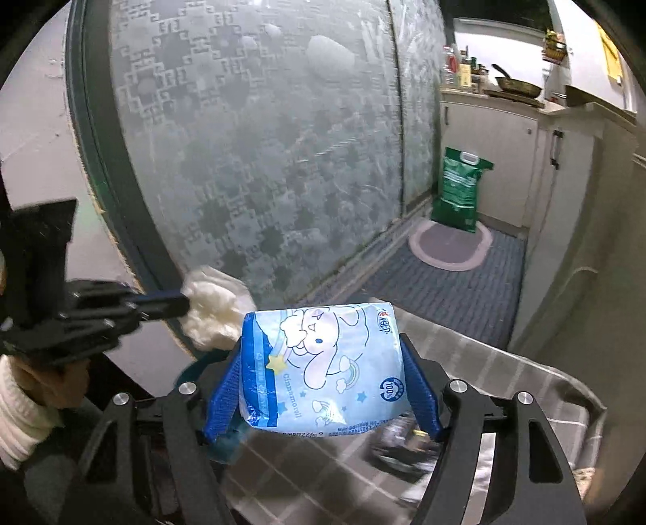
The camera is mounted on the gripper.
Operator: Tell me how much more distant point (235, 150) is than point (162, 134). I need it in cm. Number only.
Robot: 12.0
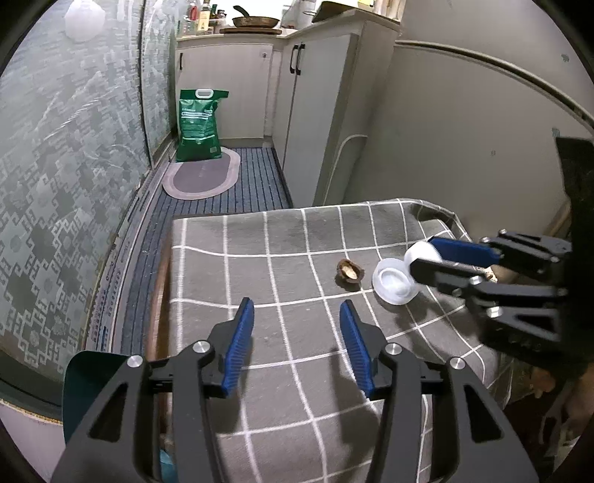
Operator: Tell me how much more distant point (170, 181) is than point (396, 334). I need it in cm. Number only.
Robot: 82.3
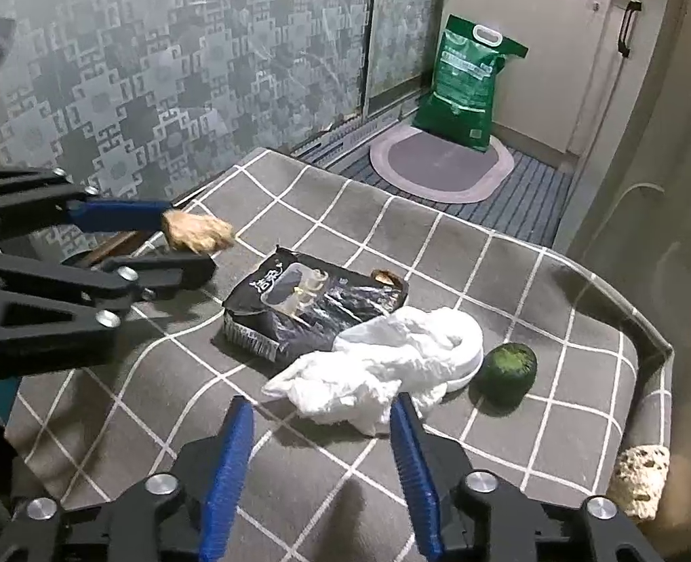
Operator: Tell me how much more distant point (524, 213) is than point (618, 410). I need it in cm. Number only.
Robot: 92.2
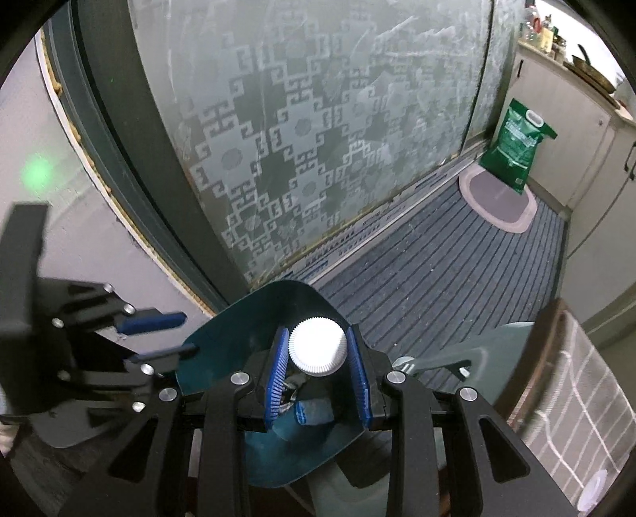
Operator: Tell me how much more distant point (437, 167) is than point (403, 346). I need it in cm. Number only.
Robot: 16.1
